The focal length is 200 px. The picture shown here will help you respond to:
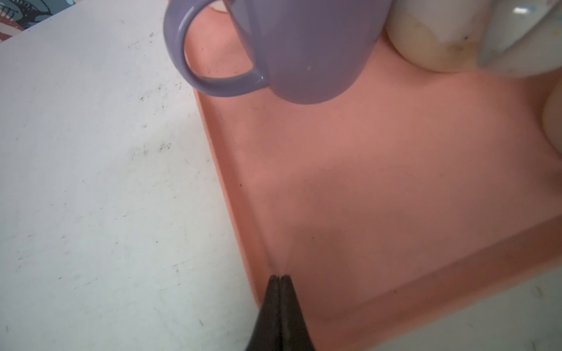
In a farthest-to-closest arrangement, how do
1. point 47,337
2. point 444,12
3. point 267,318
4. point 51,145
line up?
point 51,145, point 47,337, point 444,12, point 267,318

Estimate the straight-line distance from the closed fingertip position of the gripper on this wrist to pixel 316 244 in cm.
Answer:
2.8

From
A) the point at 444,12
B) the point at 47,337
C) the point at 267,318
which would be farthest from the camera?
the point at 47,337

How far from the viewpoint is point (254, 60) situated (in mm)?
111

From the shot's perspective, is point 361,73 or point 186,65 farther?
point 361,73

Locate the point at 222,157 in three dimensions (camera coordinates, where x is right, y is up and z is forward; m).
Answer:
(-0.039, 0.009, 0.133)

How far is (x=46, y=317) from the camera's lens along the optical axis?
0.130m

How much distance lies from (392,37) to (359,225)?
10.9cm

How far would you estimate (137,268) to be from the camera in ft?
0.419

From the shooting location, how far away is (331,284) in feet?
0.334

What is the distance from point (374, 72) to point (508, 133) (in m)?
0.077

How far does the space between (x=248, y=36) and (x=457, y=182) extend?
126mm

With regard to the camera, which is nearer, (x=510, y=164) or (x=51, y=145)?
(x=510, y=164)

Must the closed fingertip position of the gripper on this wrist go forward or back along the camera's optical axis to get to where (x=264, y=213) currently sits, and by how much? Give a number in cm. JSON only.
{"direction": "forward", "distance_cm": 2.4}

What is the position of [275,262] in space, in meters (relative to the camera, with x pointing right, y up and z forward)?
(-0.003, -0.047, 0.110)

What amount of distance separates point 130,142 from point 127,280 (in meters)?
0.097

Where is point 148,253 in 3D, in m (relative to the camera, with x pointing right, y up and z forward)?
(-0.086, -0.050, 0.129)

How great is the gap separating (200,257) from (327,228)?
7.9cm

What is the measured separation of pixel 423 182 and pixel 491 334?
0.067 metres

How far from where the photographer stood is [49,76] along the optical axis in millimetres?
212

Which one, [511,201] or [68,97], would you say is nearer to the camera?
[511,201]

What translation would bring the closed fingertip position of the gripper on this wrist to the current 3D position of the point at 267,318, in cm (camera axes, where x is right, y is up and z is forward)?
(-0.3, 0.4, -2.7)

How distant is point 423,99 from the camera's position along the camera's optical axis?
0.117 meters

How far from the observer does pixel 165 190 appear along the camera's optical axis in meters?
0.140

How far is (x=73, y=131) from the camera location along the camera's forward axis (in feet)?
0.583

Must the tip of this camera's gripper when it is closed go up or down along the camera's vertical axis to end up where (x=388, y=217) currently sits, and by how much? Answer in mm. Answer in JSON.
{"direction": "up", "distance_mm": 28}

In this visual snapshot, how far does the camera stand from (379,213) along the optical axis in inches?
4.16
